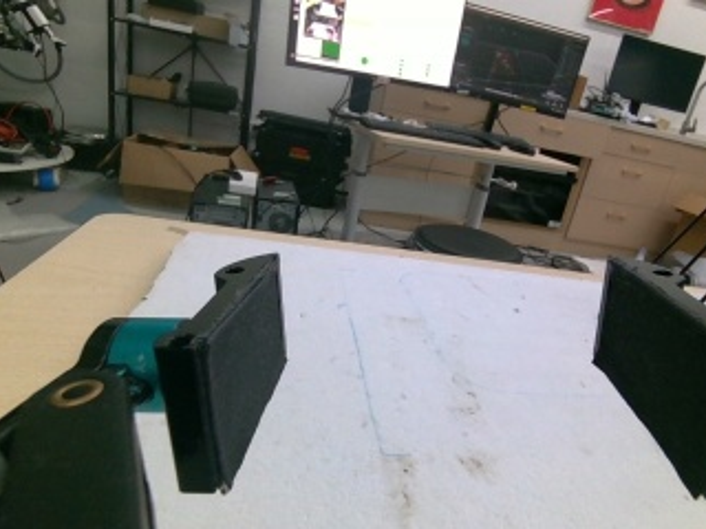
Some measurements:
Operator: Along the optical axis, what's the offset from the spot at (475, 197) to the spot at (512, 217), in m? Just the number.
Robot: 0.84
Operator: Along the optical axis, what's the offset from the spot at (221, 380) to the spot at (360, 355), in m? Just the number.
Robot: 0.21
Operator: Along the optical axis, what's the offset from the spot at (155, 164) to the spot at (669, 221), in m? Just the number.
Robot: 0.58
Operator: Kindly provide the distance between the spot at (512, 217) and the spot at (475, 197). (Unit: m) Just the number.
Robot: 0.96
